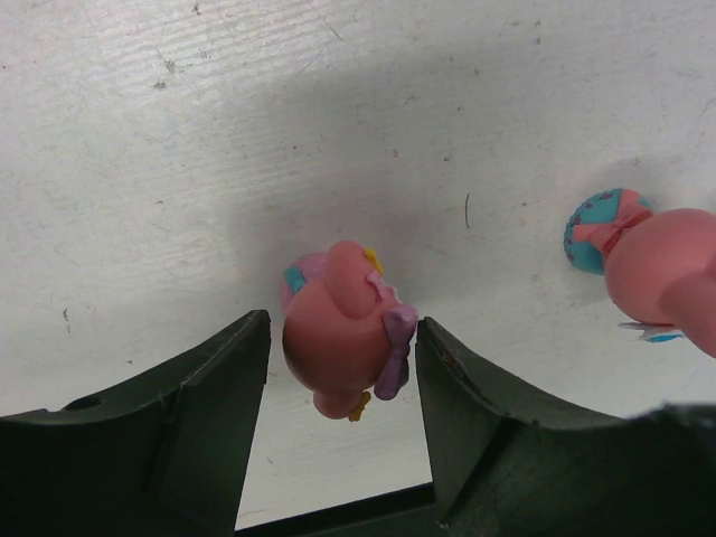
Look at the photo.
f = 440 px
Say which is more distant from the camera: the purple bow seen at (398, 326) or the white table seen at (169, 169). the white table
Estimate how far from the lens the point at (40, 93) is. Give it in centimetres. 14.4 cm
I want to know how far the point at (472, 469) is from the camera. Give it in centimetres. 7.4 cm
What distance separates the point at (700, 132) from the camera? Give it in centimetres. 17.5 cm
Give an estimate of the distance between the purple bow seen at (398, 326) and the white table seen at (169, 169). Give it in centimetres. 10.0 cm
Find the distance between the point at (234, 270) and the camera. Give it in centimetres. 17.5 cm
